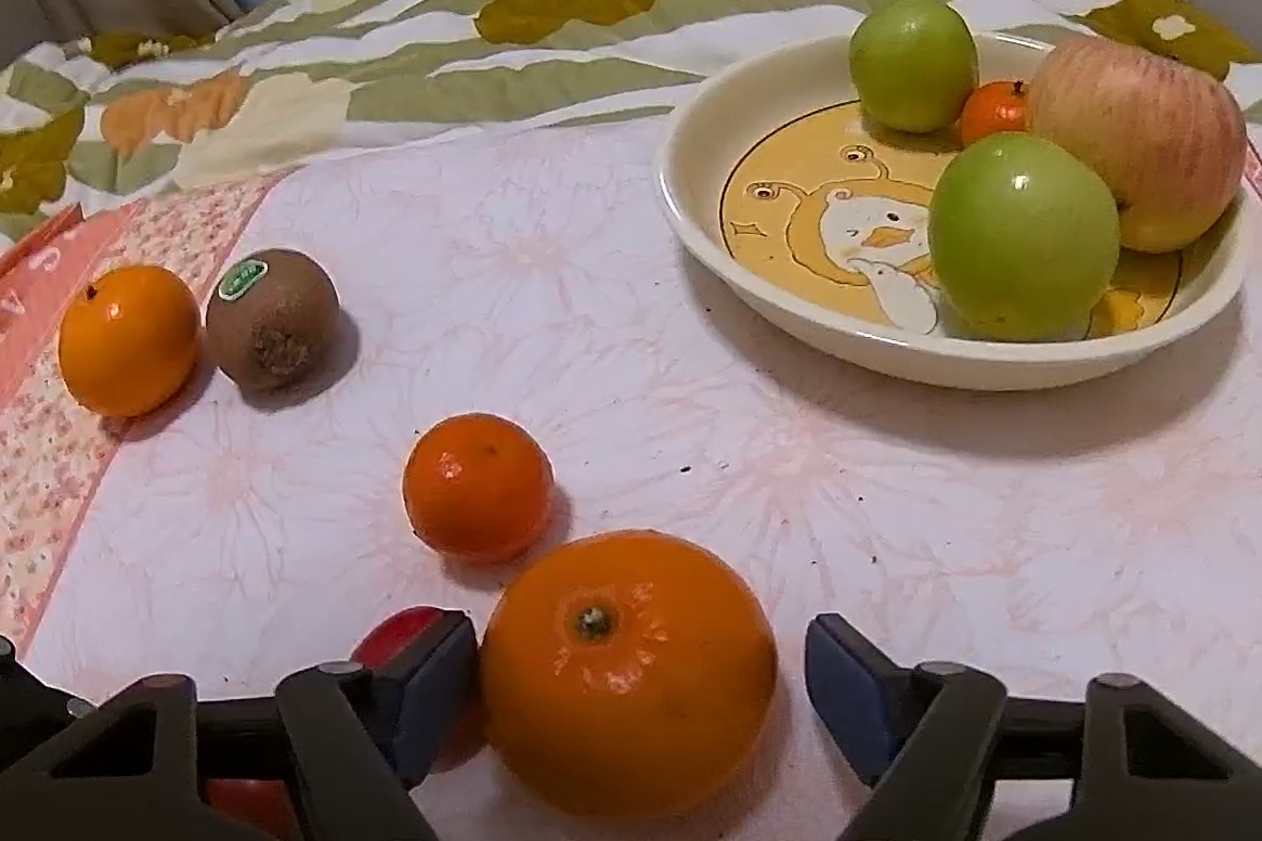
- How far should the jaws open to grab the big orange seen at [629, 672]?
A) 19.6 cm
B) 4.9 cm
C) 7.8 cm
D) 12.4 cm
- B) 4.9 cm
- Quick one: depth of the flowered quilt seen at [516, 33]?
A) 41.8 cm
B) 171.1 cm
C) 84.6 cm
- C) 84.6 cm
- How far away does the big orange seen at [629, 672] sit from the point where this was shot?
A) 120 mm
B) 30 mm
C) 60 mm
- A) 120 mm
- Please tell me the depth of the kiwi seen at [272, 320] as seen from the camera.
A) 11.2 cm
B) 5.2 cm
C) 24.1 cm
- C) 24.1 cm
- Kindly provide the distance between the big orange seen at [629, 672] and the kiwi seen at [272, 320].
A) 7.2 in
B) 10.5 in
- A) 7.2 in
